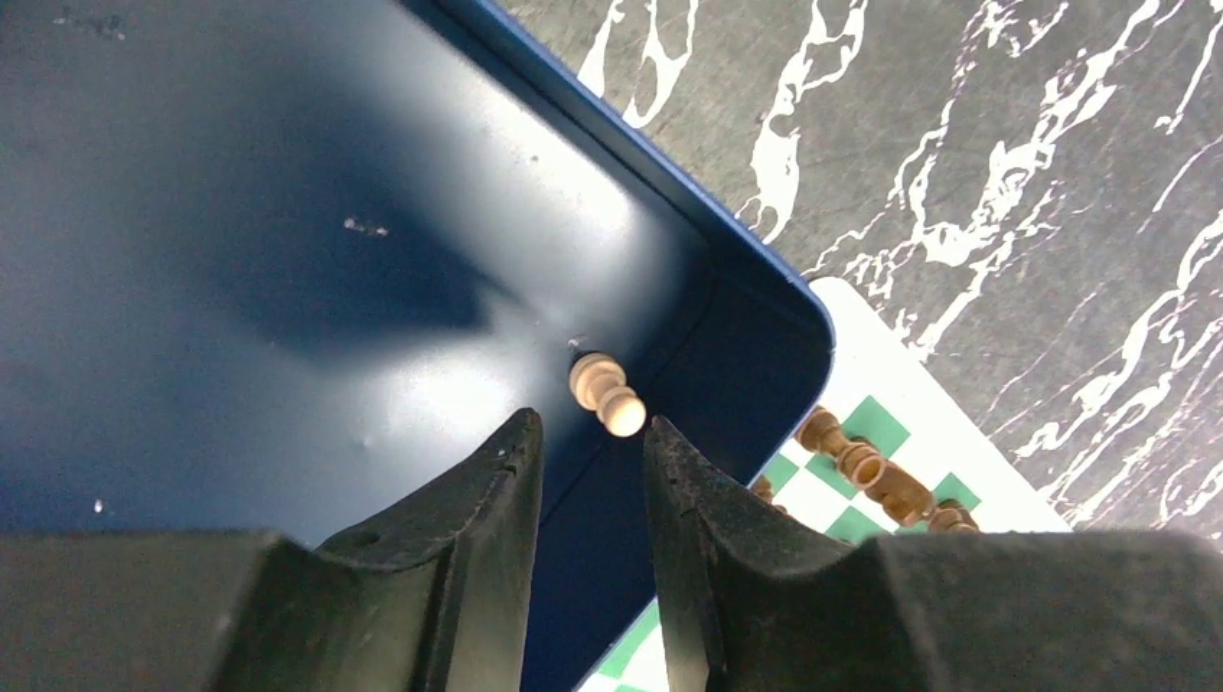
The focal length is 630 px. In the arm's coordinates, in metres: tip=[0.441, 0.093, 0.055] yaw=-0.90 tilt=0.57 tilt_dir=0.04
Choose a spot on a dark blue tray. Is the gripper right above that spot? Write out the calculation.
Dark blue tray: at (338, 215)
Going straight down, the gripper lands at: (549, 367)
Offset right in the picture ≈ -0.050 m
Offset up in the picture ≈ 0.047 m
Picture right, in the arm's axes = (cos(yaw), sin(yaw)) = (cos(-0.90), sin(-0.90)) = (0.622, -0.783)
Picture up, in the arm's axes = (-sin(yaw), cos(yaw)) = (0.783, 0.622)
Move = offset right × picture right + offset up × picture up = -0.050 × (0.622, -0.783) + 0.047 × (0.783, 0.622) = (0.006, 0.068) m
Target = tip + move = (0.441, 0.093) + (0.006, 0.068) = (0.447, 0.161) m
Length of the move = √(0.006² + 0.068²) = 0.068 m
Lined up (within 0.02 m)? 0.068 ≥ 0.02, so no
